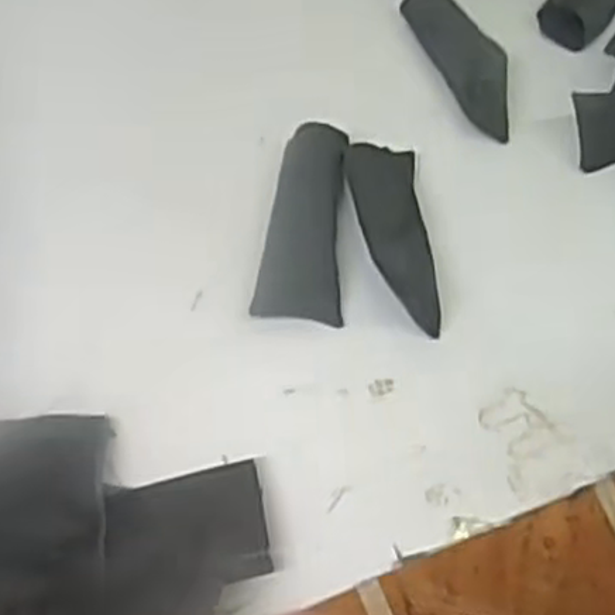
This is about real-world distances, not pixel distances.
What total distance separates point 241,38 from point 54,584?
417 mm

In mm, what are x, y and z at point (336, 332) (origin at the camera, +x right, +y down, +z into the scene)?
(14, 12, 469)

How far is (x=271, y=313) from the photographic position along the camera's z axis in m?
0.472

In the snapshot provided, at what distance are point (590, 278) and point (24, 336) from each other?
0.277 metres

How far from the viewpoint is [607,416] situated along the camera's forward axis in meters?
0.438

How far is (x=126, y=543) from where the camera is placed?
41.4 cm

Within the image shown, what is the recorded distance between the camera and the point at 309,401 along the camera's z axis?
454 mm

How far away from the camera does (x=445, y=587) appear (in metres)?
0.397

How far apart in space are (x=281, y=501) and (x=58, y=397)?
0.377 feet

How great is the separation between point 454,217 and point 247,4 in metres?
0.308

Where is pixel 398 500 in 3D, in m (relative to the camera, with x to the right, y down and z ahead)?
(0.040, 0.084, 0.428)

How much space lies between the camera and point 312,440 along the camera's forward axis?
0.444 m

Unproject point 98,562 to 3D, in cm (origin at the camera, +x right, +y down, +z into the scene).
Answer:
(-8.4, 10.4, 40.9)

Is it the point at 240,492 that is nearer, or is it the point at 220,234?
the point at 240,492

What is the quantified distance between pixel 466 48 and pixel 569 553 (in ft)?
0.906

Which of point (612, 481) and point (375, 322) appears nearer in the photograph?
point (612, 481)

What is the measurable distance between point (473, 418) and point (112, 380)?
168 mm

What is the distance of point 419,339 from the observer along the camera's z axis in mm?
465

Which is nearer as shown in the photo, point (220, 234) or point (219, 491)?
point (219, 491)

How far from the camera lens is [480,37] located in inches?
20.84

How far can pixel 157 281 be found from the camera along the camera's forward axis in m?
0.494
